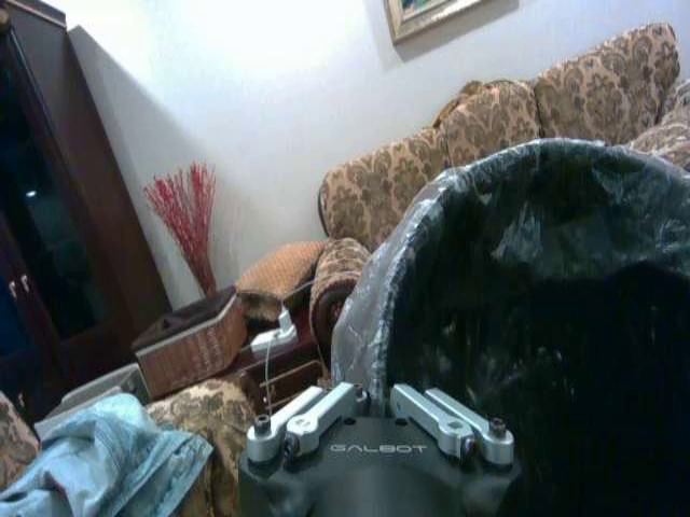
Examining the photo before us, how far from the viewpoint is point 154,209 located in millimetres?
2208

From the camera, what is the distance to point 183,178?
215.7 cm

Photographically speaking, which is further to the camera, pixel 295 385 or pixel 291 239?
pixel 291 239

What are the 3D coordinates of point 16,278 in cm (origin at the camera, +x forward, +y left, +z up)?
(184.1, 174.8, -6.0)

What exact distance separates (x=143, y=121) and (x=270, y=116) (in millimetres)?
764

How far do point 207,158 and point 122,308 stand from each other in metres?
0.808

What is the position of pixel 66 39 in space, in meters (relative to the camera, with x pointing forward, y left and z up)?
(1.978, 1.599, 0.950)

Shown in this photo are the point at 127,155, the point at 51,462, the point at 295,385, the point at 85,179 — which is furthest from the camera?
the point at 127,155

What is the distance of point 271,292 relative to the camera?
1.759 meters

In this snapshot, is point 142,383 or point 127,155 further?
point 127,155

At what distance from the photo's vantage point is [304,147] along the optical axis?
218.7cm

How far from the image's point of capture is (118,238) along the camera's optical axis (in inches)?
78.27

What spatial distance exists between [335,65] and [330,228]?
762 millimetres

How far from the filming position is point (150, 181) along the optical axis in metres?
2.181

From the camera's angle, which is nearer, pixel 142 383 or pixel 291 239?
pixel 142 383

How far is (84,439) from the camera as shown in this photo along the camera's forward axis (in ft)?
2.679

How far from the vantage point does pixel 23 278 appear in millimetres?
1844

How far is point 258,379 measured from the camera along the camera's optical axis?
1562 millimetres

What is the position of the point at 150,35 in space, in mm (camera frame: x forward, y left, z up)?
(2053, 1168, 1007)

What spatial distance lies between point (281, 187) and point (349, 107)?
1.853 ft

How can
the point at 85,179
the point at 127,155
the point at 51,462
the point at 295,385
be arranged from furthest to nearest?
the point at 127,155, the point at 85,179, the point at 295,385, the point at 51,462

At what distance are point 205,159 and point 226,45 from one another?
52.5cm

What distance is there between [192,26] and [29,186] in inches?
41.99
